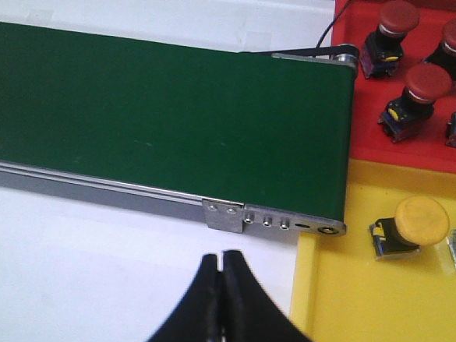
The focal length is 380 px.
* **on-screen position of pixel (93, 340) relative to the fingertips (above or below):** Below
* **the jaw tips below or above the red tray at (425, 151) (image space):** Below
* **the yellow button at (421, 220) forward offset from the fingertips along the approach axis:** 15.7 cm
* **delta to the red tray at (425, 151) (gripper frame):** Right: 20.1 cm, down: 4.0 cm, forward: 27.5 cm
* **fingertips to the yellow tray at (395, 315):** 26.9 cm
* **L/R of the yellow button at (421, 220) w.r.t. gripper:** Right
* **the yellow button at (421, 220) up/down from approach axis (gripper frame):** Down: 5.7 cm
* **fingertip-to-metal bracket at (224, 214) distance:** 20.7 cm
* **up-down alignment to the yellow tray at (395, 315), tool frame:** Down: 15.3 cm
